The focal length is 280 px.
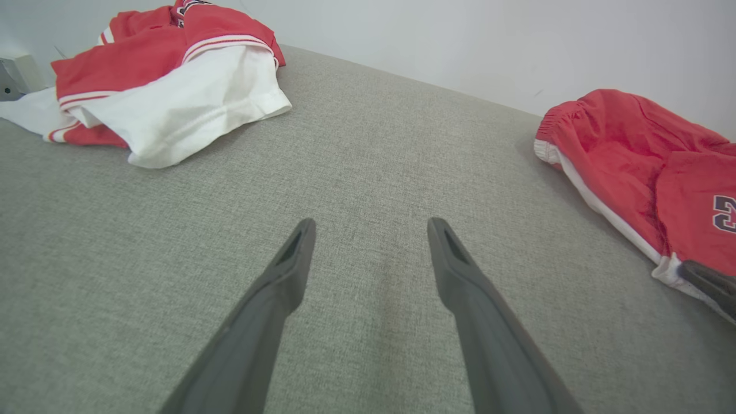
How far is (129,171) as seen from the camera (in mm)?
173

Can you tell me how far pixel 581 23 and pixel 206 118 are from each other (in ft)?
2.014

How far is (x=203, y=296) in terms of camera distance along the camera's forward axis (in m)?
0.138

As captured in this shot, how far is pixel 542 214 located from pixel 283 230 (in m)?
0.191

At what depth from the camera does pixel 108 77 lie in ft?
0.642

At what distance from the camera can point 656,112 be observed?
25.9 cm

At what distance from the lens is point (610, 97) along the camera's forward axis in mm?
255

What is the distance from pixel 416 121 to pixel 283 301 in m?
0.241

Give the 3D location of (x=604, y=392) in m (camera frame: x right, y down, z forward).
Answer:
(0.124, 0.091, 0.140)

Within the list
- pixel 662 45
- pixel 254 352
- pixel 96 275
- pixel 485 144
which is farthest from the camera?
pixel 662 45

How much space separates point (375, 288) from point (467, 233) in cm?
7.7

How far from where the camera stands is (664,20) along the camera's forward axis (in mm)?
434

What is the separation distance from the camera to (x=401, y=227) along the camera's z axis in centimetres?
18.0

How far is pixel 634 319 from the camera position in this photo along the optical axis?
169 millimetres

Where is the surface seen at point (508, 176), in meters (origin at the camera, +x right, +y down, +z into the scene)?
(0.118, -0.037, 0.236)

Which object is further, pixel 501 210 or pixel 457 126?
pixel 457 126

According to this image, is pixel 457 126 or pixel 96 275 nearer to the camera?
pixel 96 275

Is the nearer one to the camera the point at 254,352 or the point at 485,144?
the point at 254,352

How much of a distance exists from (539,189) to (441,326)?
0.160 m

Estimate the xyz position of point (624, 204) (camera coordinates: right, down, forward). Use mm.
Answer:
(196, -12, 208)

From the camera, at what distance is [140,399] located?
0.367 feet

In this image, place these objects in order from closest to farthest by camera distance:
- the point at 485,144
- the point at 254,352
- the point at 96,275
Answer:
1. the point at 254,352
2. the point at 96,275
3. the point at 485,144
